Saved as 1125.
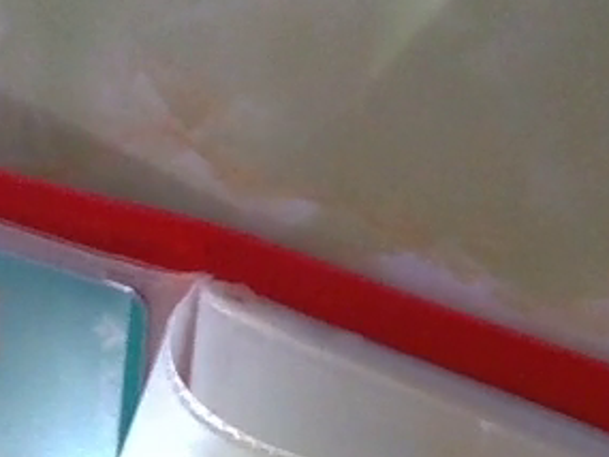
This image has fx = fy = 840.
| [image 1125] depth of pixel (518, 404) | 0.085 meters. |
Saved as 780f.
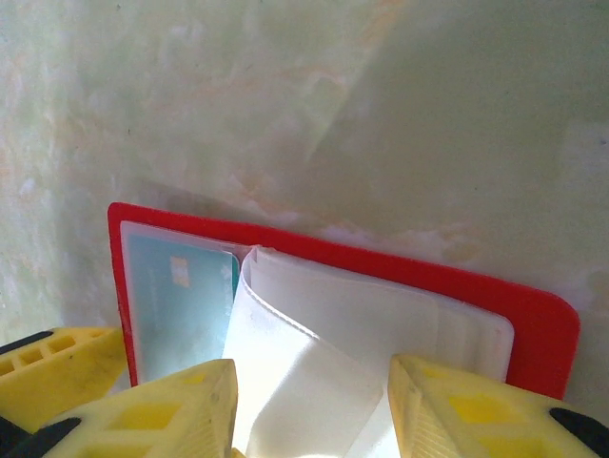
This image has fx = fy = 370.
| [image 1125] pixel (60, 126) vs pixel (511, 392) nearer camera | Pixel (511, 392). |
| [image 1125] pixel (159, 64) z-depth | 0.106 meters. |
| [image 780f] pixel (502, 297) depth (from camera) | 0.080 meters. |
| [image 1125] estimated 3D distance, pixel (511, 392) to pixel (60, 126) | 0.070 meters. |
